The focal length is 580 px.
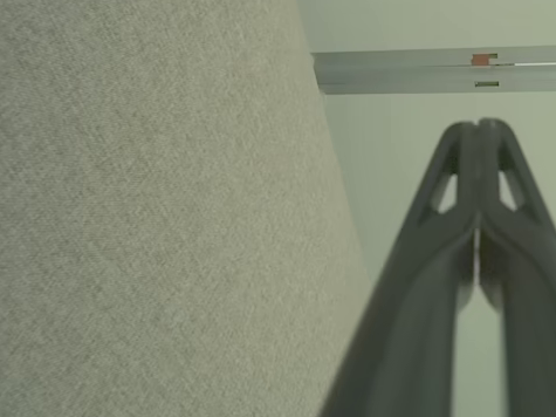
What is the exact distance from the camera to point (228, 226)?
0.317 metres

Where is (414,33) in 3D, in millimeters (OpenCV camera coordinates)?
(173, -229, 720)

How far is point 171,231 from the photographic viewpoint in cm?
27.2

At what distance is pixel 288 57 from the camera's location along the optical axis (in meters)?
0.391

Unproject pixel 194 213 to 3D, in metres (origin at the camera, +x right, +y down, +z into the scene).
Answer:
(-0.036, 0.001, 0.288)

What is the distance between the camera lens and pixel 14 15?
193 mm

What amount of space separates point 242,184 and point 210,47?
77mm

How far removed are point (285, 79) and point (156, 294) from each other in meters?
0.172

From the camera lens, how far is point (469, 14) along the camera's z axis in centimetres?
67.4

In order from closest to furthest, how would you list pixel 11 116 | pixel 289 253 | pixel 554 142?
pixel 11 116 < pixel 289 253 < pixel 554 142

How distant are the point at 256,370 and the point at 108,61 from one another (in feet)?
0.655

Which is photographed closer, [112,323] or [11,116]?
[11,116]

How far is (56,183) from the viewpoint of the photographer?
21.5 centimetres

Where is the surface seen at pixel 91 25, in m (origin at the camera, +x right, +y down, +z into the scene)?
(-0.065, -0.066, 0.220)

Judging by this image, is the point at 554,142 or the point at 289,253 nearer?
the point at 289,253

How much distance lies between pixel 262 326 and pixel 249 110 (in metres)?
0.124

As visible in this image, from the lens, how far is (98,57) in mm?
225

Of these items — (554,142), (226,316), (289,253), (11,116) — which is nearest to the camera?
(11,116)

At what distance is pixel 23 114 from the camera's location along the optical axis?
0.200 metres

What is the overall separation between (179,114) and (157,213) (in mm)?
45

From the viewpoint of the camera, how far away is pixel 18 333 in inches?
8.17

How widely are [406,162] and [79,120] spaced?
71.1 centimetres
